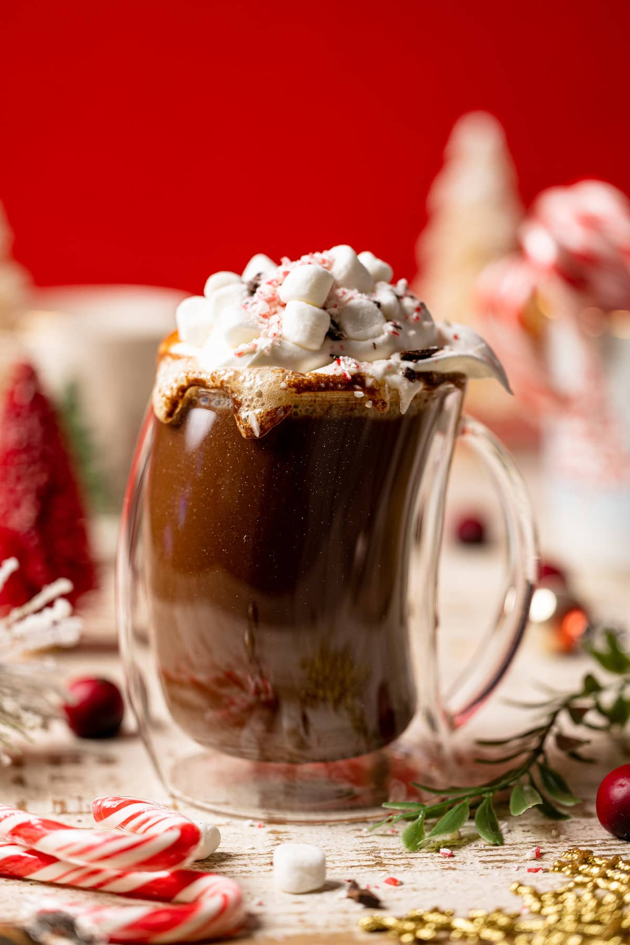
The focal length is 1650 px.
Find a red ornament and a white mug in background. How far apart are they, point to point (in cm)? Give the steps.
Red ornament: at (94, 708), depth ≈ 45.9 cm
White mug in background: at (101, 361), depth ≈ 72.0 cm
Gap across the image ≈ 11.8 cm
Depth gap = 72.0 − 45.9 = 26.1 cm
Straight-line distance = √(gap across the image² + depth gap²) = √(11.8² + 26.1²) = 28.6 cm
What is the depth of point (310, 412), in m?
0.385
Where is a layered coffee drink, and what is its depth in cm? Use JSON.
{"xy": [296, 504], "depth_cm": 39.0}
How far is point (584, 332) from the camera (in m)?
0.665
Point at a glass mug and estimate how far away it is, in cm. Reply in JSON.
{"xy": [302, 598], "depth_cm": 39.4}
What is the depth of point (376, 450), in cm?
39.3
